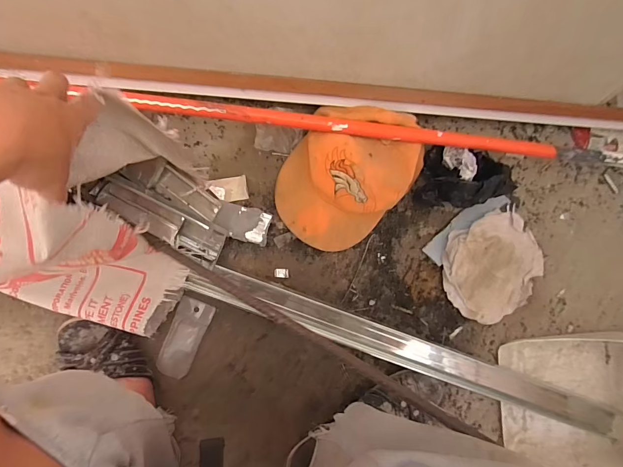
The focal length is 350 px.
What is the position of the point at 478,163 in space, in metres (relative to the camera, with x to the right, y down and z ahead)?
(0.251, -0.107, 0.545)

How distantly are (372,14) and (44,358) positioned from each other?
0.651 meters

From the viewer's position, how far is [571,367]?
62.6 cm

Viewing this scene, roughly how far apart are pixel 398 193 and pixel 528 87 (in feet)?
0.809

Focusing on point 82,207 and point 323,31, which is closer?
point 82,207

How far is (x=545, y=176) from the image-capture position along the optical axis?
0.623 meters

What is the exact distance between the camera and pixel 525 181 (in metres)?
0.617

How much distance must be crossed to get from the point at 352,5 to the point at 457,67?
17.7 centimetres

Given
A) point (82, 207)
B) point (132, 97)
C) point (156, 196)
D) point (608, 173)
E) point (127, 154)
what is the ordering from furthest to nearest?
point (608, 173) → point (156, 196) → point (132, 97) → point (127, 154) → point (82, 207)

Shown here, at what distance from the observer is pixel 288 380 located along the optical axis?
0.565 metres

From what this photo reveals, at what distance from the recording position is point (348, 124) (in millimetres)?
503

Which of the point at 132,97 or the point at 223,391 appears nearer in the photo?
the point at 132,97

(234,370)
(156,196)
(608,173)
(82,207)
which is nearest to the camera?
(82,207)

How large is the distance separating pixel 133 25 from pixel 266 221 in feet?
0.990

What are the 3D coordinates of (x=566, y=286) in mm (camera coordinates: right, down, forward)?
(437, 91, 627)

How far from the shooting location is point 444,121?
0.599 m

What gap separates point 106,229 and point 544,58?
1.933 feet

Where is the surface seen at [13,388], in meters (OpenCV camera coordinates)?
(-0.198, 0.102, 0.224)

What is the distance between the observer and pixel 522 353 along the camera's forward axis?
61.2 cm

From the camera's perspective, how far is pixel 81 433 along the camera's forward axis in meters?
0.224

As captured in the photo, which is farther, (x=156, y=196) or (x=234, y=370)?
(x=234, y=370)

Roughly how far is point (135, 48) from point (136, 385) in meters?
0.463

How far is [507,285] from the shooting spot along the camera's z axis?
23.50 inches
